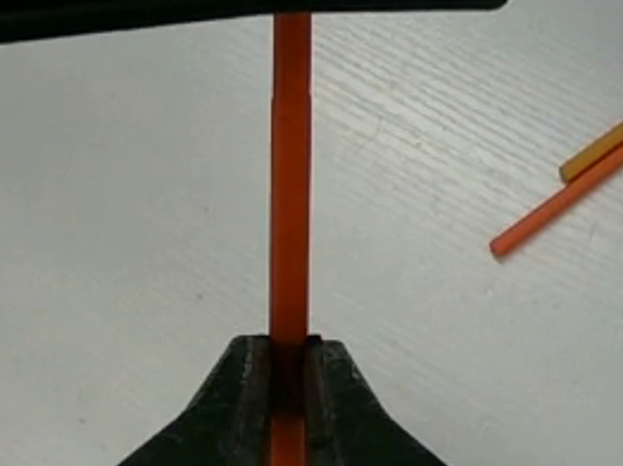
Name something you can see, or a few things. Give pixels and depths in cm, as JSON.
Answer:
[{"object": "orange-red chopstick", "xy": [291, 208], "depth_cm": 13.3}]

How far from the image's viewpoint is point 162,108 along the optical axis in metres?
0.42

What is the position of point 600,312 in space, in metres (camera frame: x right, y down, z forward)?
(0.106, 0.029, 0.348)

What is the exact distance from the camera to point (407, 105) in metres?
0.39

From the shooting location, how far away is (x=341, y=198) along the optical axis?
0.39 m

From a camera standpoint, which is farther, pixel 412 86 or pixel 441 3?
pixel 412 86

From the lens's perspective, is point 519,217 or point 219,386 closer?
point 219,386

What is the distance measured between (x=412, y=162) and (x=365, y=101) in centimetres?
3.6

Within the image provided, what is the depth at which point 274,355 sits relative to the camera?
0.14 metres

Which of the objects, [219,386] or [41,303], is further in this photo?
[41,303]

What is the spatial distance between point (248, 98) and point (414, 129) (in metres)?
0.08

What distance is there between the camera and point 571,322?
13.76 inches

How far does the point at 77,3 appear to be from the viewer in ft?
0.32

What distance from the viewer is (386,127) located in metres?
0.39

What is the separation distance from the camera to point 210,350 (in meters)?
0.39

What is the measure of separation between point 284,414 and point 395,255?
0.24 m

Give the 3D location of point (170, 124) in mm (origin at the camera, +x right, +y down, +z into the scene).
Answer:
(-64, -49, 421)

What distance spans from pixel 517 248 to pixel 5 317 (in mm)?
226
